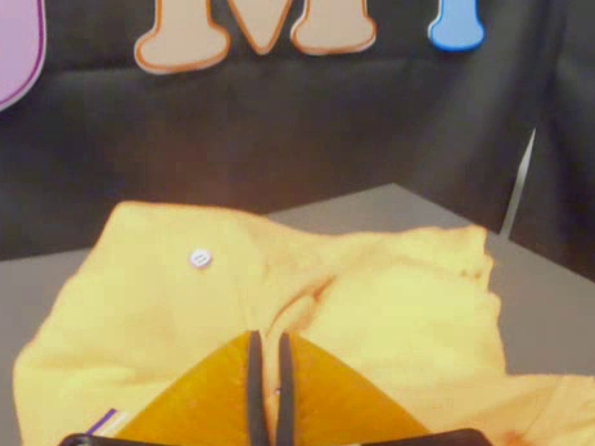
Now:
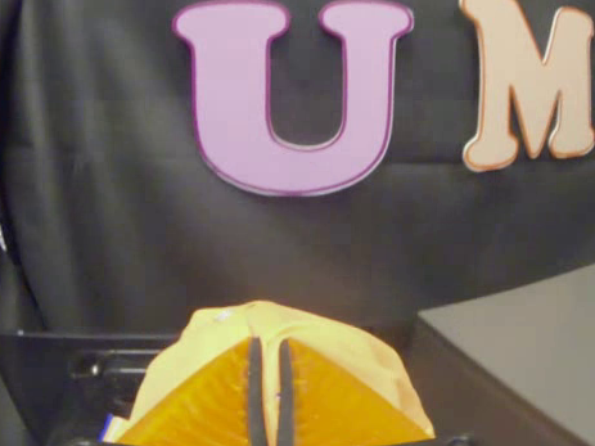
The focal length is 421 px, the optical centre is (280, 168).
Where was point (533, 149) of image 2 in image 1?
[261, 43]
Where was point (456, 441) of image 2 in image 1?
on the gripper
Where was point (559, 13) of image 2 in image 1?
out of view
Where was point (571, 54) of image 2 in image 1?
out of view
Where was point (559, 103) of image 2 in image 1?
out of view
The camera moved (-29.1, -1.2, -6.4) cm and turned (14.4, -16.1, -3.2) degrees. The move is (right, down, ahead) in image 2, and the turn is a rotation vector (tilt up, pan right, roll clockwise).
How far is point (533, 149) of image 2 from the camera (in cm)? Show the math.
In image 1: (261, 43)
Lens distortion: too large to triangulate
Depth by eye ≈ 61.7 cm
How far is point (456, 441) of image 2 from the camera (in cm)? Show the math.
In image 1: it moves with the camera, so can't triangulate
Depth by eye ≈ 6.3 cm
